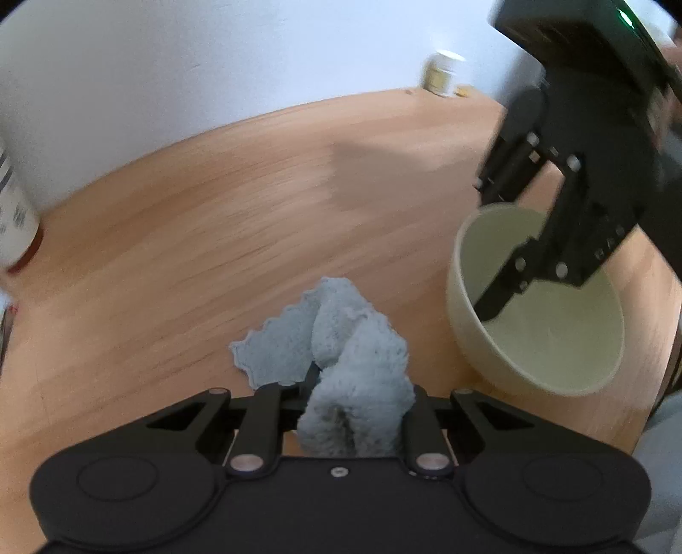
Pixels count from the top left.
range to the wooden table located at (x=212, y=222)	23.5 centimeters
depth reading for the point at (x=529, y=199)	28.7 centimeters
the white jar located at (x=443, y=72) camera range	36.4 centimeters
